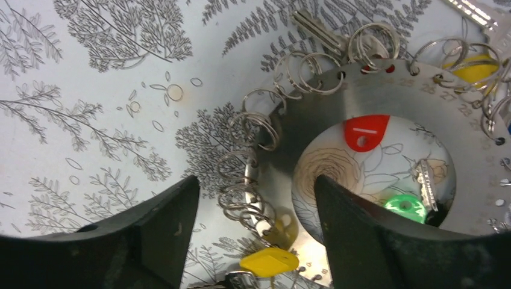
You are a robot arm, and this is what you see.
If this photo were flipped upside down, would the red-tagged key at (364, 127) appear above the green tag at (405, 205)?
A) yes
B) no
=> B) no
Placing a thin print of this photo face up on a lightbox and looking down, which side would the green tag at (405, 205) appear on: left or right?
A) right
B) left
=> A) right
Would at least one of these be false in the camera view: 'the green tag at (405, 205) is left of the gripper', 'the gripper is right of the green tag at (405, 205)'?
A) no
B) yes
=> B) yes
